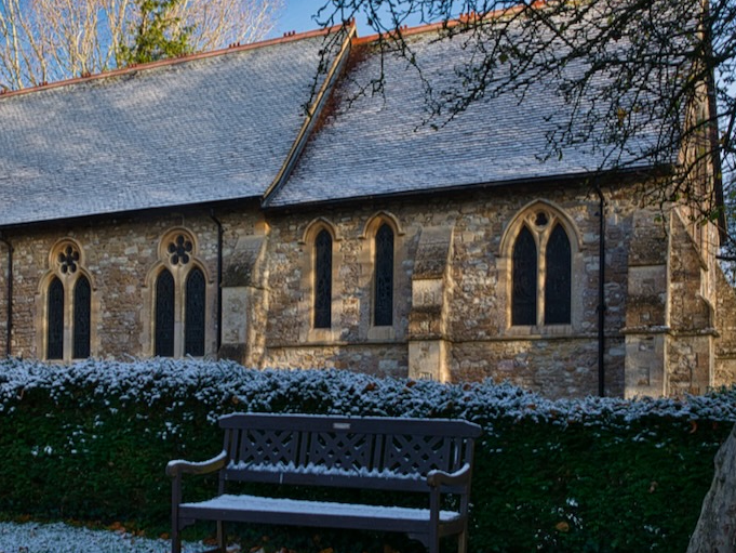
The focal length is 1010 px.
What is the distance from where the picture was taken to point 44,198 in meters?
22.3

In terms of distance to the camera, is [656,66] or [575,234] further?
[575,234]

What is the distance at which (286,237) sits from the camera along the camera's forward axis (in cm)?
1991

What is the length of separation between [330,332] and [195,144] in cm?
571

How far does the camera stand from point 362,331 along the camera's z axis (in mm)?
19186

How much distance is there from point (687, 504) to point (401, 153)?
12.3 meters

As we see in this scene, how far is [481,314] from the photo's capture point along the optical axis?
18.2 meters

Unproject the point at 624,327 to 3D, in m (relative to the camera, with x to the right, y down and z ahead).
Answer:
(4.16, 0.82, 16.97)

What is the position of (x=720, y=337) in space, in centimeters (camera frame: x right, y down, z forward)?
(629, 107, 1879)

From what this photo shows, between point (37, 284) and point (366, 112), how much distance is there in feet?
27.2

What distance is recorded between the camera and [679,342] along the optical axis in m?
16.9

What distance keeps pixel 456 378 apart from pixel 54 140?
41.1 ft

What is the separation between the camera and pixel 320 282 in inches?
782

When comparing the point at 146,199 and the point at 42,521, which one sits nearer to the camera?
the point at 42,521

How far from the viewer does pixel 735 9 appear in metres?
7.61

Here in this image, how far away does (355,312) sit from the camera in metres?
19.3

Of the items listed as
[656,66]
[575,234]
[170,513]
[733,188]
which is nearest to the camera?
[656,66]

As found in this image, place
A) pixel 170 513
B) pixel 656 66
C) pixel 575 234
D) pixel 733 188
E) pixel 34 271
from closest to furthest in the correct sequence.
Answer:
pixel 656 66 < pixel 170 513 < pixel 733 188 < pixel 575 234 < pixel 34 271

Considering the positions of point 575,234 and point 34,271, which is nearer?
point 575,234

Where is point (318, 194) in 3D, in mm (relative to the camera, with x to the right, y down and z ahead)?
(-954, -1565, 19256)

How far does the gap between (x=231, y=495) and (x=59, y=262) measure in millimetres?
14111

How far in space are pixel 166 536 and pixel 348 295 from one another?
9731 millimetres

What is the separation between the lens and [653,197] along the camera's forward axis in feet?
29.8
